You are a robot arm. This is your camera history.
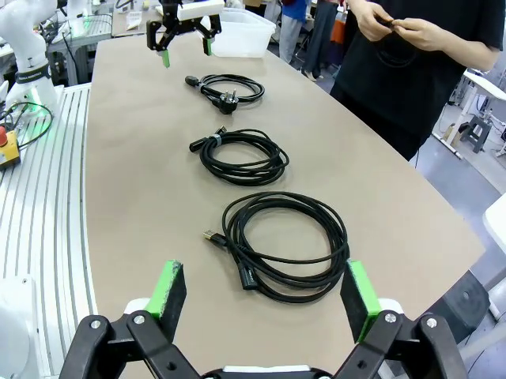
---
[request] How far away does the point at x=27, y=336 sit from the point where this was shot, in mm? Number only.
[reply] 304
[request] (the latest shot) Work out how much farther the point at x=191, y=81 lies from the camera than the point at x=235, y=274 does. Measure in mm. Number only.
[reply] 309
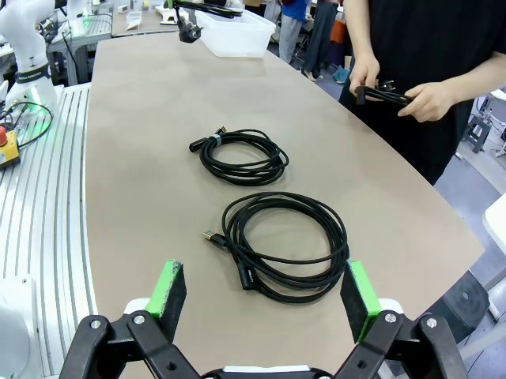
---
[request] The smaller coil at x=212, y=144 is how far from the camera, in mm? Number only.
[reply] 452
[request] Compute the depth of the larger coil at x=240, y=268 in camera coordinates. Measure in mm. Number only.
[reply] 304
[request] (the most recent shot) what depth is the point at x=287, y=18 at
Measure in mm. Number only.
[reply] 2999
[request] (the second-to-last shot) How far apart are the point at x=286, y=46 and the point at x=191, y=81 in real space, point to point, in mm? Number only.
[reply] 3154
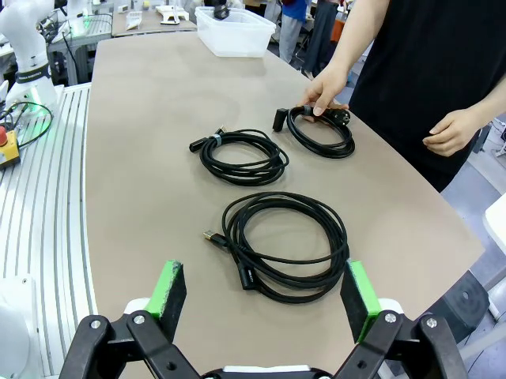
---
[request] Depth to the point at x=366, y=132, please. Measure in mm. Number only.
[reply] 608
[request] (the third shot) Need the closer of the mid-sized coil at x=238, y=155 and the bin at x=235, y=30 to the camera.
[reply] mid-sized coil
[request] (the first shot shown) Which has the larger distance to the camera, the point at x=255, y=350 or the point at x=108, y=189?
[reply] point at x=108, y=189
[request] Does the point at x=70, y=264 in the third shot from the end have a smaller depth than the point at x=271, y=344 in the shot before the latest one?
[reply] No.
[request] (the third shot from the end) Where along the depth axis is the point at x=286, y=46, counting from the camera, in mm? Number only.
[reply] 3260
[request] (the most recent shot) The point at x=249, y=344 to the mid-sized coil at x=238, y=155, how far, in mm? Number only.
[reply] 300
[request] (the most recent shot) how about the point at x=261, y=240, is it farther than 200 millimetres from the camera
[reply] Yes.
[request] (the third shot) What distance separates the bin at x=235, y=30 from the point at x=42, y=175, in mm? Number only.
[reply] 658
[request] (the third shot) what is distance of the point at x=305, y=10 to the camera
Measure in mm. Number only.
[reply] 2936
